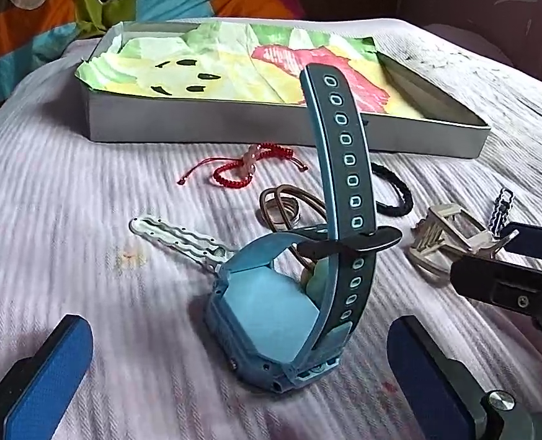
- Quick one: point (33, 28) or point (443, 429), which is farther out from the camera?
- Point (33, 28) lies farther out.
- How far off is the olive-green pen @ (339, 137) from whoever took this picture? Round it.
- I don't see an olive-green pen.
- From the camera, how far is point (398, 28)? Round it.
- The camera is 23 inches from point (398, 28).
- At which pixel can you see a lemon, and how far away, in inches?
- There isn't a lemon in this view.
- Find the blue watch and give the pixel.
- (277, 323)
